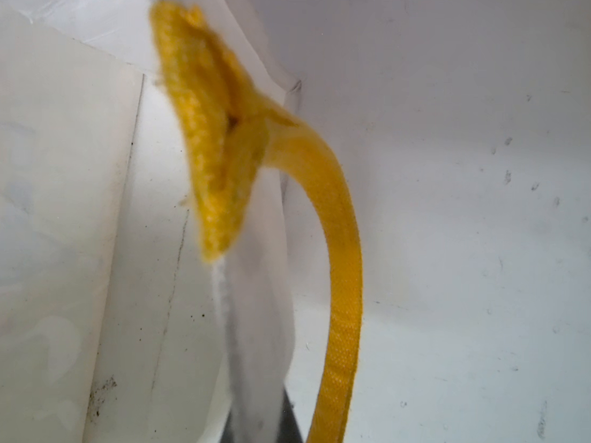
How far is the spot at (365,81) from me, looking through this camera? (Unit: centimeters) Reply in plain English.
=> Seen from the camera, the spot at (365,81) lies at a depth of 29.0 cm.
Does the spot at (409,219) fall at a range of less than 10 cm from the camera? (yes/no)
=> no
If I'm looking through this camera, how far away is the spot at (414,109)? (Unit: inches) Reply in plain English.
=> The spot at (414,109) lies at roughly 11.2 in from the camera.
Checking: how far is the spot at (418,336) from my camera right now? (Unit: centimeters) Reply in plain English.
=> The distance between the lens and the spot at (418,336) is 27.1 cm.
